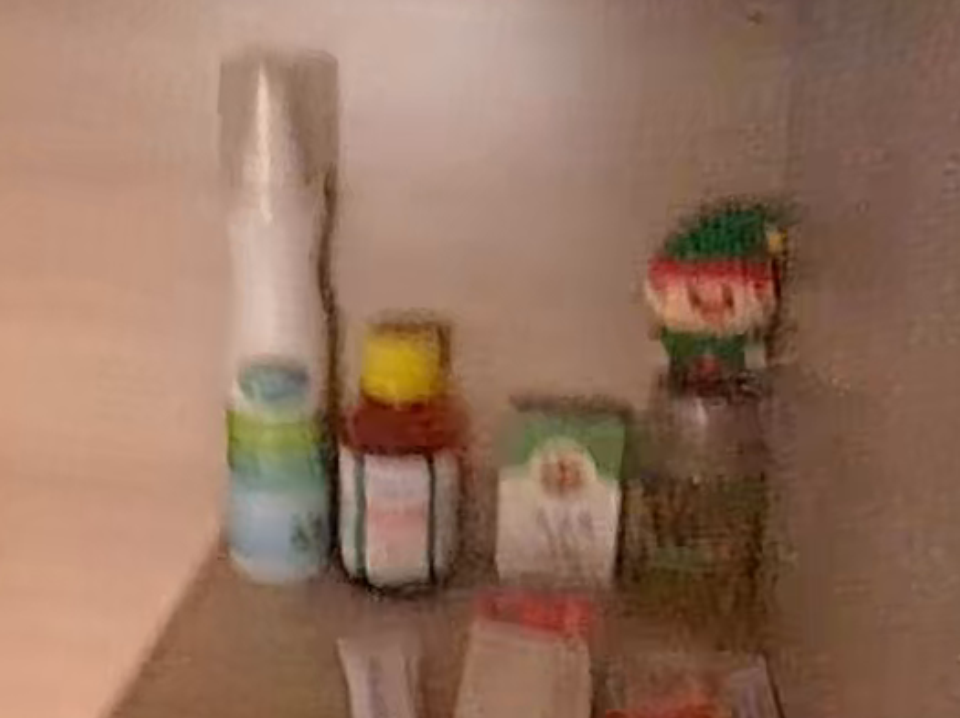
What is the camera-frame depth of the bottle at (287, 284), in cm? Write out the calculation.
Edges: (277, 49), (277, 582)
Actual span across the line of sight ≈ 20.5 cm
Span in the image = 582 - 49 = 533 px
Focal length ≈ 1320 px
Depth = focal length × actual span / span in the image = 1320 × 20.5 / 533 = 50.8 cm
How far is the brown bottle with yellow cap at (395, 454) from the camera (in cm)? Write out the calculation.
Edges: (402, 319), (402, 589)
Actual span across the line of sight ≈ 10.5 cm
Span in the image = 589 - 319 = 270 px
Depth = focal length × actual span / span in the image = 1320 × 10.5 / 270 = 51.3 cm
